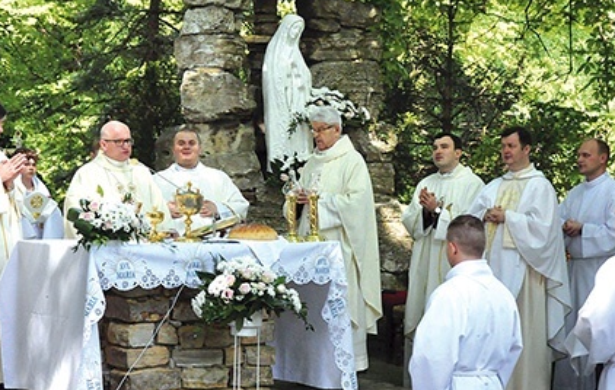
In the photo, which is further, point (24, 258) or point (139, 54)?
point (139, 54)

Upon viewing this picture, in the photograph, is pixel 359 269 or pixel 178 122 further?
pixel 178 122

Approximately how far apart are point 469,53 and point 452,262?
447 inches

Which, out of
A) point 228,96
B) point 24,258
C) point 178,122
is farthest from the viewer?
point 178,122

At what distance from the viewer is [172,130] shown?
12502mm

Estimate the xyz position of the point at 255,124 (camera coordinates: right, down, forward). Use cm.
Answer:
(-50, -68, 1236)

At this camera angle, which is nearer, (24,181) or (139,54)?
(24,181)

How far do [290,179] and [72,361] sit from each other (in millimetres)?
2405

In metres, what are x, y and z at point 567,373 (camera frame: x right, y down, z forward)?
(2.02, 1.39, 10.09)

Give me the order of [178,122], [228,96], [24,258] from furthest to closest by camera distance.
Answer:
[178,122] > [228,96] > [24,258]

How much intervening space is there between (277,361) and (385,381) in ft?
3.23

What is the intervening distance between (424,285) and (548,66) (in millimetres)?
7185

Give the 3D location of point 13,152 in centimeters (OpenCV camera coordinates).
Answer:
(-227, -33, 987)

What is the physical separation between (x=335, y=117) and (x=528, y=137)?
1543mm

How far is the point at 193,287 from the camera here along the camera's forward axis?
8.27m

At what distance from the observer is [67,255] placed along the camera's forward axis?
830 centimetres

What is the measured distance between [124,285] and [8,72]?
5.93 m

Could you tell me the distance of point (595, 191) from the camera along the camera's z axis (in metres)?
9.84

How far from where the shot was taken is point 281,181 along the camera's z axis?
467 inches

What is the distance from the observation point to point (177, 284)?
8.11 metres

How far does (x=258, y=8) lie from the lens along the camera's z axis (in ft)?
41.2

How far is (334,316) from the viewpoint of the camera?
29.1 ft

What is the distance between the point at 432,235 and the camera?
401 inches
